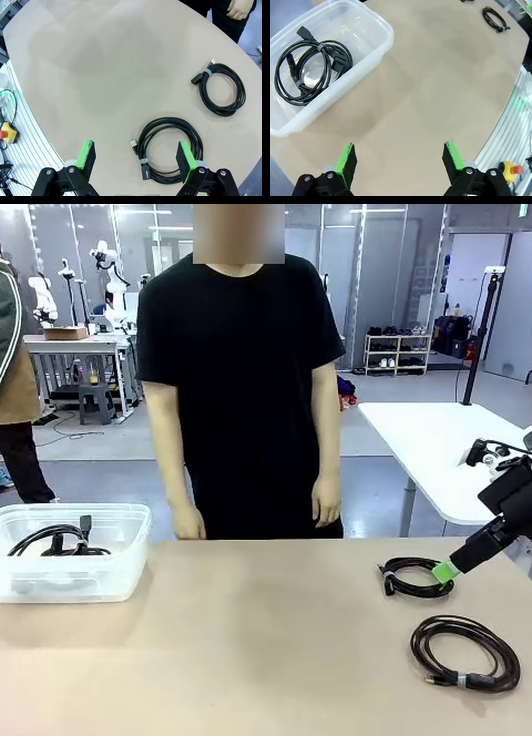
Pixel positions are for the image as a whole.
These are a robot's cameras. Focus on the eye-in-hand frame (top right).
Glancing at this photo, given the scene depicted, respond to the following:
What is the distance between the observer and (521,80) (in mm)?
732

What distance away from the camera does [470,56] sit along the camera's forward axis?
489 mm

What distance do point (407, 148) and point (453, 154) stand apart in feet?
0.862

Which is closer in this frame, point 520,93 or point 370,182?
point 370,182

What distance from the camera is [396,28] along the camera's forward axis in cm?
45.9

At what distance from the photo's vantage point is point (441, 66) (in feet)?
1.480

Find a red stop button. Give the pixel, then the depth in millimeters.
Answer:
(515,169), 467 millimeters

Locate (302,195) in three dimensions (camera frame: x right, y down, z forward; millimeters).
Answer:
(-58, 58, 67)

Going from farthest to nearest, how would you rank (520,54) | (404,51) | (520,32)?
1. (520,32)
2. (520,54)
3. (404,51)

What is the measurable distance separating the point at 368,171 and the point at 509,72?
0.602 meters

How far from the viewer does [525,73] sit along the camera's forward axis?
0.761 meters

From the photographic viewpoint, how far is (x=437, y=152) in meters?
0.374

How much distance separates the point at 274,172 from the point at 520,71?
1994mm

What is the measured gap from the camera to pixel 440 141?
1.263ft

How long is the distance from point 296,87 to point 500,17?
904 mm

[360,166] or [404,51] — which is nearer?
[360,166]

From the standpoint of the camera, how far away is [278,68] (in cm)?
28.7

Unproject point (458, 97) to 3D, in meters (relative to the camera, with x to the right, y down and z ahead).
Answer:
(0.164, -0.001, 0.431)

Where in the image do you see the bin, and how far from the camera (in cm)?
(379,20), 31.9 cm
